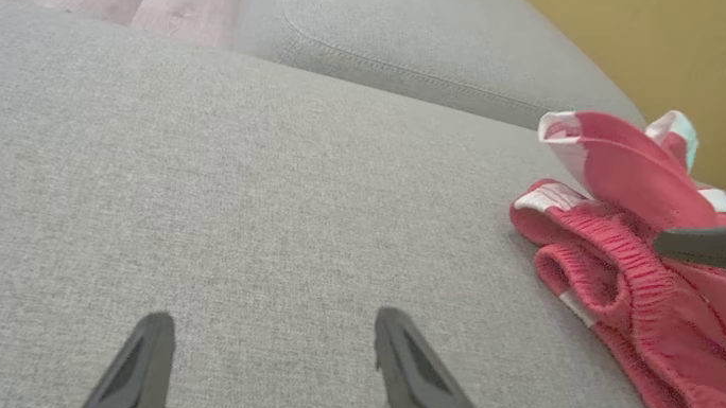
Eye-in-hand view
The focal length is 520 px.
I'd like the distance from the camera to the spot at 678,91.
The spot at 678,91 appears at a camera distance of 84.1 centimeters.

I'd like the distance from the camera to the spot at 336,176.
The spot at 336,176 appears at a camera distance of 28.5 centimeters.

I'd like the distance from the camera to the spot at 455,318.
The spot at 455,318 appears at a camera distance of 23.0 centimeters.

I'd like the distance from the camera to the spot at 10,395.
The spot at 10,395 appears at a camera distance of 13.4 centimeters.

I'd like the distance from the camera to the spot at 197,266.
The spot at 197,266 appears at a camera distance of 19.8 centimeters.

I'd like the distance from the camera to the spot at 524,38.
The spot at 524,38 appears at a camera distance of 83.3 centimeters.

